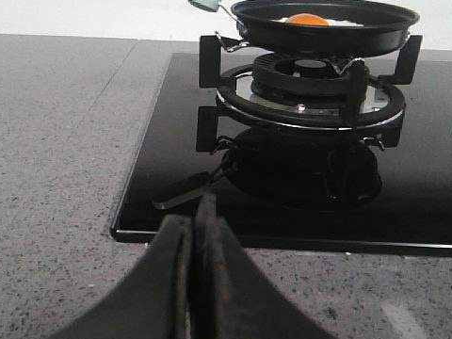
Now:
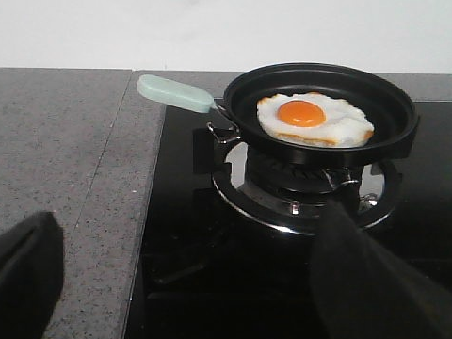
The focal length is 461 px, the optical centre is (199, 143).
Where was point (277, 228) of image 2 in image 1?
[283, 124]
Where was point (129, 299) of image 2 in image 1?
[134, 162]
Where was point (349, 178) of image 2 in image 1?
[356, 63]
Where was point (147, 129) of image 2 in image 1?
[152, 71]
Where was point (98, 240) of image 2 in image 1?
[103, 131]
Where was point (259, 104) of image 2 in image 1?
hidden
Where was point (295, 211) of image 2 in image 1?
[301, 110]
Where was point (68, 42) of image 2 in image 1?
[77, 9]
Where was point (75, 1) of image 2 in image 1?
out of view
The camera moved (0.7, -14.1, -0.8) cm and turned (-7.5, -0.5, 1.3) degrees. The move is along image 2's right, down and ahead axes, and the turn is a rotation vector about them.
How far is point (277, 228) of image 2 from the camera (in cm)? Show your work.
In image 1: (283, 124)
Lens distortion: small
Corrected for the turn = (283, 124) rotated by (7.5, 0.5, -1.3) degrees = (287, 61)
Parallax in y = 61 − 228 = -167 px
Pixels from centre = 61 − 143 = -82 px
Depth = (focal length × move down − pixels from centre × move ahead) ÷ parallax = (461 × (-14.1) − (-82) × (-0.8)) ÷ (-167) = (-6500.1 − 65.6) ÷ (-167) = -6565.7 ÷ (-167) = 39.3 cm
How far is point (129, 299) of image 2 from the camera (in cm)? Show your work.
In image 1: (134, 162)
Lens distortion: small
Corrected for the turn = (134, 162) rotated by (7.5, 0.5, -1.3) degrees = (138, 103)
Parallax in y = 103 − 299 = -196 px
Pixels from centre = 103 − 143 = -40 px
Depth = (focal length × move down − pixels from centre × move ahead) ÷ parallax = (461 × (-14.1) − (-40) × (-0.8)) ÷ (-196) = (-6500.1 − 32) ÷ (-196) = -6532.1 ÷ (-196) = 33.3 cm
